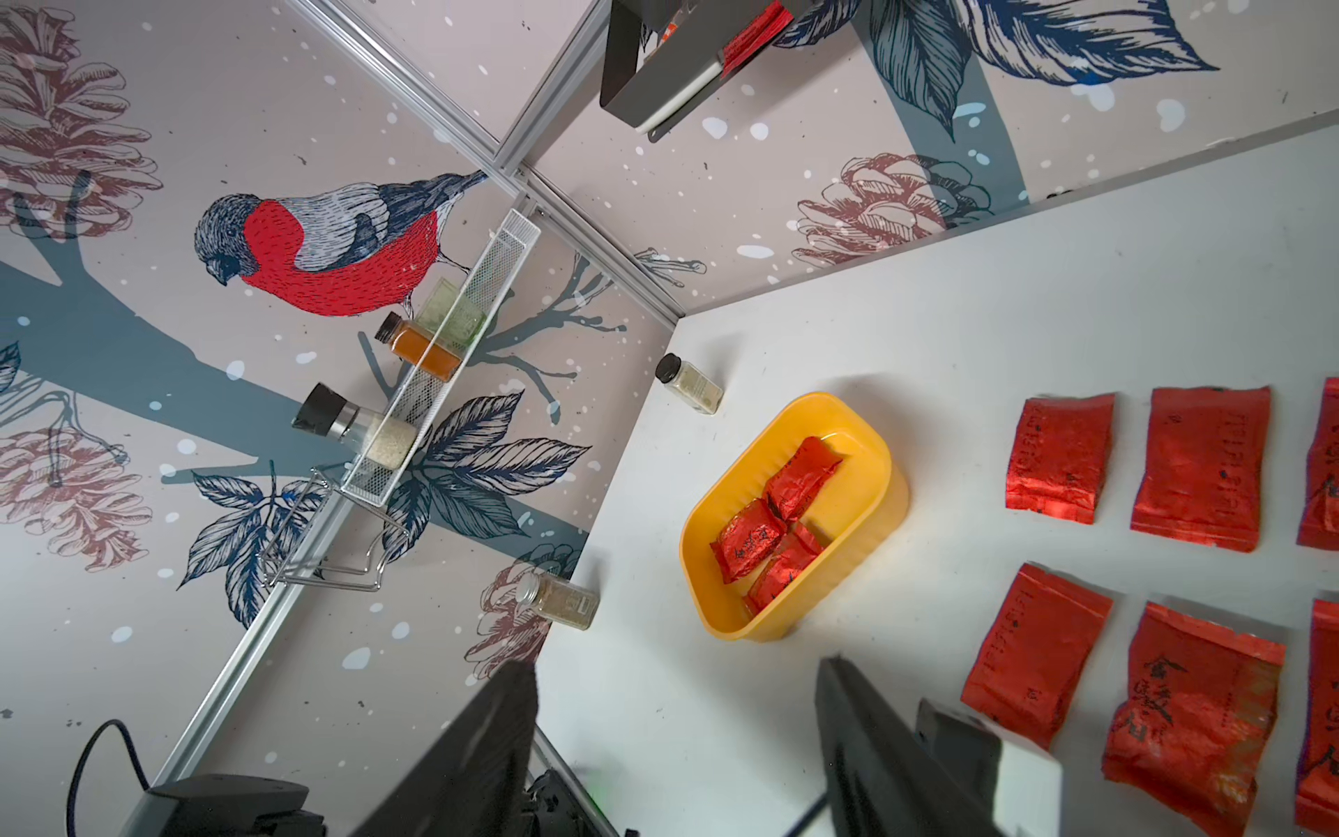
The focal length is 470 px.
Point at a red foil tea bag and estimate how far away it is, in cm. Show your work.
Position in the image: (1197, 503)
Endpoints: (1193, 542), (1207, 387)
Span in the image = √((1207 - 1193)² + (542 - 387)²) = 156 px
Physical span ≈ 10.4 cm
Depth = focal length × physical span / span in the image = 470 × 10.4 / 156 = 31.3 cm
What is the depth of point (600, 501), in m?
0.92
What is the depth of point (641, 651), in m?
0.61
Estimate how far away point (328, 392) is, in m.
0.60
